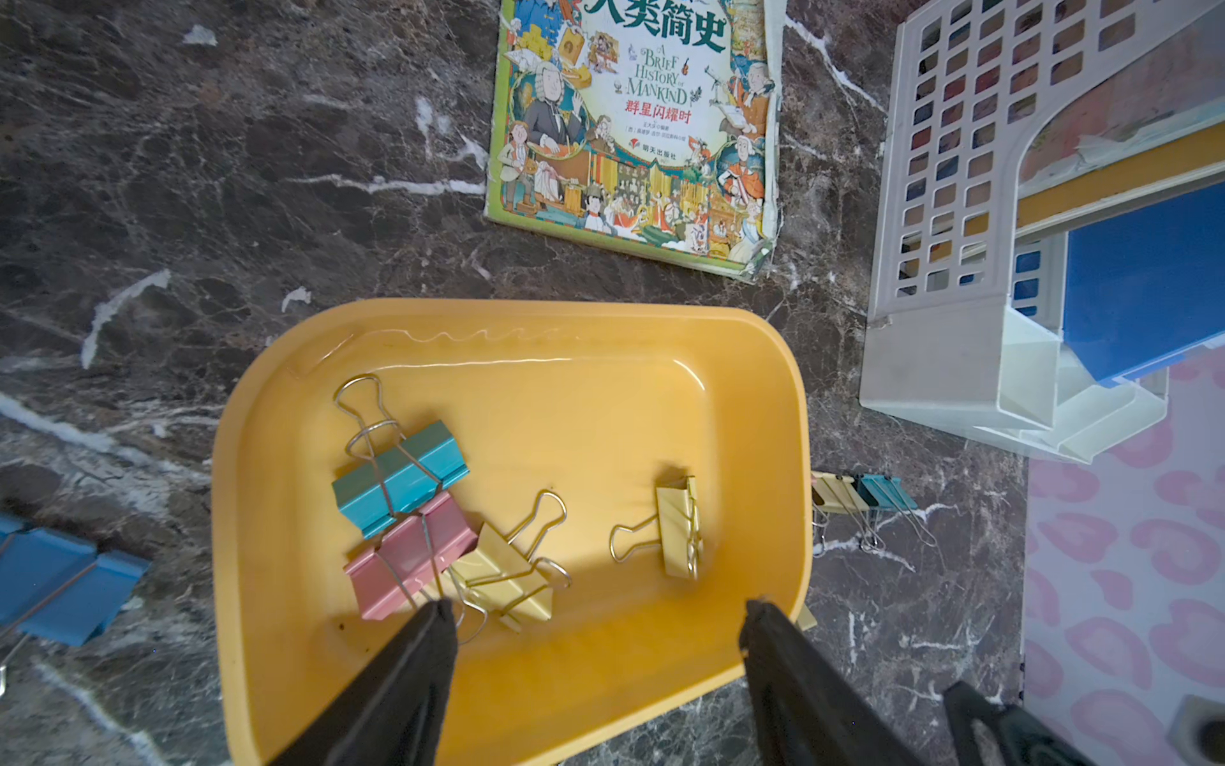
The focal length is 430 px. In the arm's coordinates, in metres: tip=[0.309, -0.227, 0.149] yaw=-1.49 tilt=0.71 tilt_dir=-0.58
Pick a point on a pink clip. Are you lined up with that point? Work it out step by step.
Pink clip: at (406, 554)
Going straight down, the gripper lands at: (475, 511)
Offset right in the picture ~ -0.032 m
Offset up in the picture ~ -0.011 m
Picture right, in the arm's axes = (cos(yaw), sin(yaw)) = (cos(-1.49), sin(-1.49)) = (0.081, -0.997)
Picture up, in the arm's axes = (-sin(yaw), cos(yaw)) = (0.997, 0.081)
Move = offset right * picture right + offset up * picture up = -0.032 * (0.081, -0.997) + (-0.011) * (0.997, 0.081) = (-0.014, 0.031) m
New position = tip + move = (0.309, -0.227) + (-0.014, 0.031) = (0.295, -0.196) m
Length of the move = sqrt((-0.014)**2 + 0.031**2) = 0.034 m
Lined up (within 0.02 m)? 0.034 >= 0.02, so no
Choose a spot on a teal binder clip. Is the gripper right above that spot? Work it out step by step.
Teal binder clip: at (410, 472)
Going straight down, the gripper lands at: (475, 511)
Offset right in the picture ~ -0.031 m
Offset up in the picture ~ 0.022 m
Picture right, in the arm's axes = (cos(yaw), sin(yaw)) = (cos(-1.49), sin(-1.49)) = (0.081, -0.997)
Picture up, in the arm's axes = (-sin(yaw), cos(yaw)) = (0.997, 0.081)
Move = offset right * picture right + offset up * picture up = -0.031 * (0.081, -0.997) + 0.022 * (0.997, 0.081) = (0.019, 0.033) m
New position = tip + move = (0.309, -0.227) + (0.019, 0.033) = (0.328, -0.194) m
Length of the move = sqrt(0.019**2 + 0.033**2) = 0.038 m
Lined up (within 0.02 m)? 0.038 >= 0.02, so no
